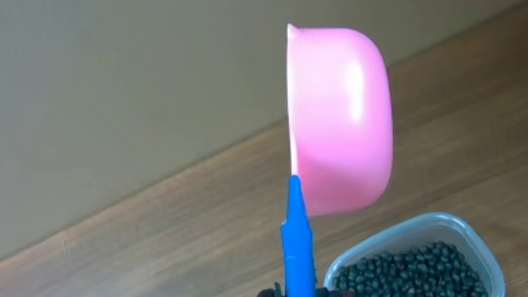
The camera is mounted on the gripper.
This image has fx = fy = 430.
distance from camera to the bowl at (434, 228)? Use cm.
Estimated at 43.3cm.

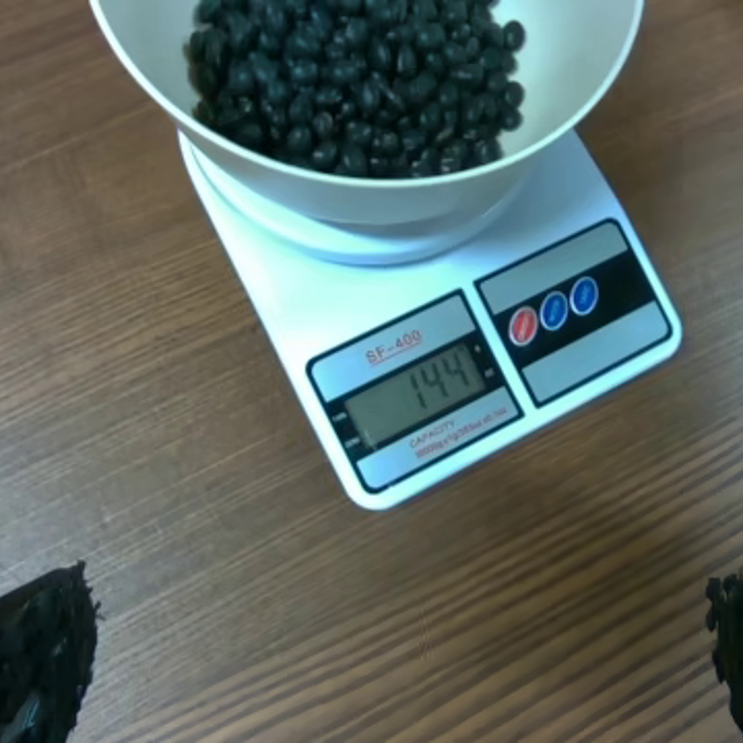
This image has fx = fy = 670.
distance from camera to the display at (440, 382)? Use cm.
Estimated at 25.5cm.

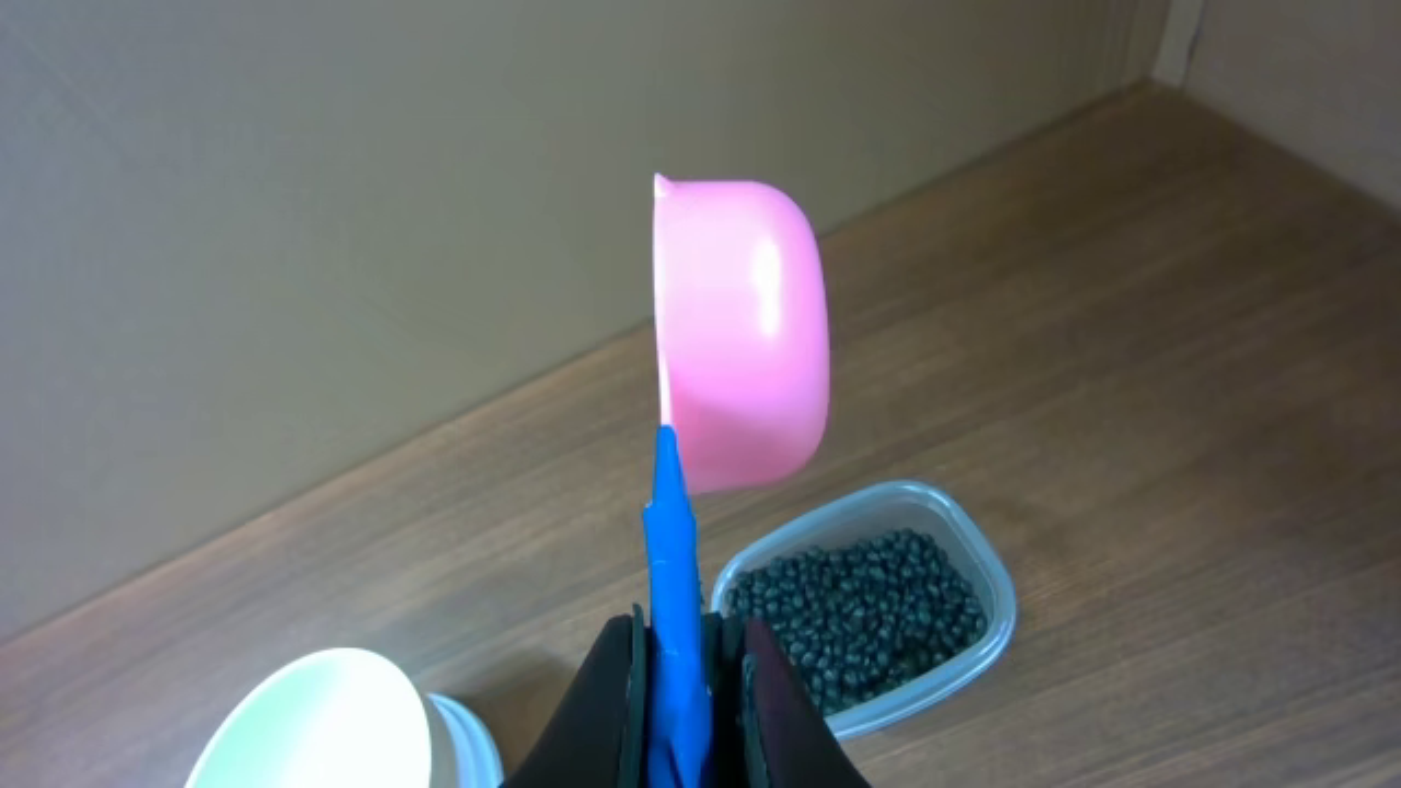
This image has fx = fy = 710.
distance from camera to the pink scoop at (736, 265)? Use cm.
Estimated at 13.3cm.

